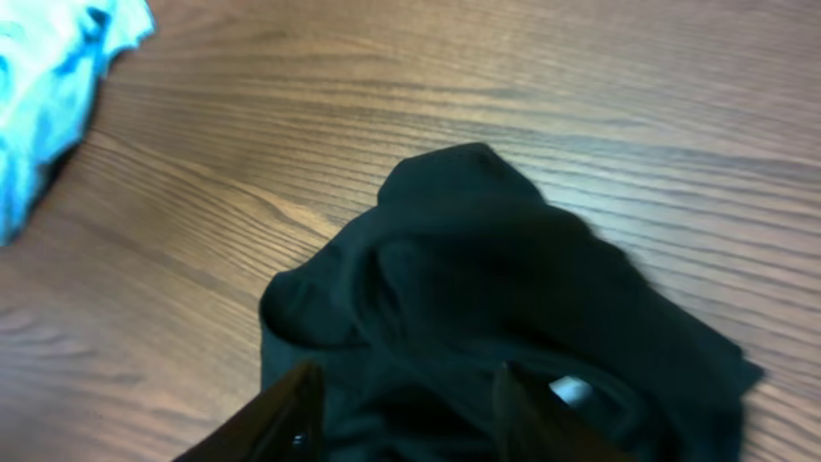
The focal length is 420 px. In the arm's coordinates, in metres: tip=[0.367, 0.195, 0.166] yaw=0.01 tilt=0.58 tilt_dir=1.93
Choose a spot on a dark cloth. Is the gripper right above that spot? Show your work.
Dark cloth: at (466, 281)
Spot straight below the gripper: (465, 317)
Error right in the image ≈ 0.000 m
Error up in the image ≈ 0.021 m
Image right, in the arm's axes = (cos(yaw), sin(yaw)) = (cos(0.01), sin(0.01)) = (1.000, 0.010)
Image up, in the arm's axes = (-sin(yaw), cos(yaw)) = (-0.010, 1.000)
Move = error right * image right + error up * image up = 0.000 * (1.000, 0.010) + 0.021 * (-0.010, 1.000) = (0.000, 0.021) m
Goal = tip + move = (0.367, 0.195) + (0.000, 0.021) = (0.367, 0.216) m
Distance to move = sqrt(0.000^2 + 0.021^2) = 0.021 m
Lined up (within 0.02 m)? 0.021 >= 0.02, so no
